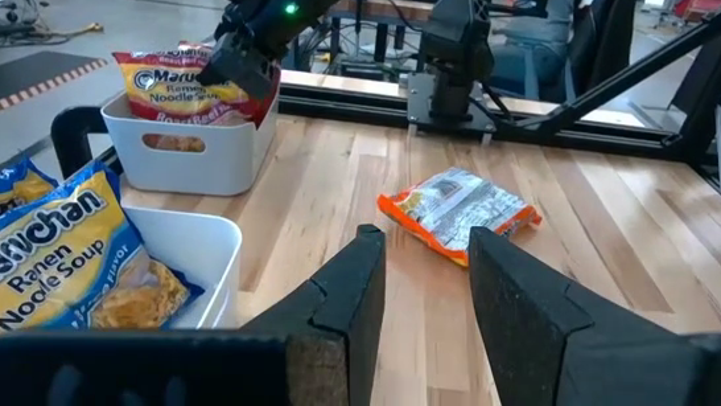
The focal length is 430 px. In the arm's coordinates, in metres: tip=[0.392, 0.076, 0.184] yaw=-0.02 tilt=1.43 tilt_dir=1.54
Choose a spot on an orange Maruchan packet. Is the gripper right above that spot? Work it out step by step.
Orange Maruchan packet: at (457, 201)
Spot straight below the gripper: below the image
Error right in the image ≈ 0.065 m
Error up in the image ≈ 0.269 m
Image right, in the arm's axes = (cos(yaw), sin(yaw)) = (cos(-0.02), sin(-0.02)) = (1.000, -0.020)
Image up, in the arm's axes = (-sin(yaw), cos(yaw)) = (0.020, 1.000)
Move = error right · image right + error up · image up = 0.065 · (1.000, -0.020) + 0.269 · (0.020, 1.000) = (0.070, 0.268) m
Goal = tip + move = (0.392, 0.076) + (0.070, 0.268) = (0.462, 0.344) m
Length of the move = √(0.070² + 0.268²) = 0.277 m
Lined up (within 0.02 m)? 0.277 ≥ 0.02, so no
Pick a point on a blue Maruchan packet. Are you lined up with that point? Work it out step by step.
Blue Maruchan packet: at (64, 271)
Spot straight below the gripper: below the image
Error right in the image ≈ -0.178 m
Error up in the image ≈ 0.086 m
Image right, in the arm's axes = (cos(yaw), sin(yaw)) = (cos(-0.02), sin(-0.02)) = (1.000, -0.020)
Image up, in the arm's axes = (-sin(yaw), cos(yaw)) = (0.020, 1.000)
Move = error right · image right + error up · image up = -0.178 · (1.000, -0.020) + 0.086 · (0.020, 1.000) = (-0.176, 0.090) m
Goal = tip + move = (0.392, 0.076) + (-0.176, 0.090) = (0.216, 0.166) m
Length of the move = √((-0.176)² + 0.090²) = 0.198 m
Lined up (within 0.02 m)? 0.198 ≥ 0.02, so no
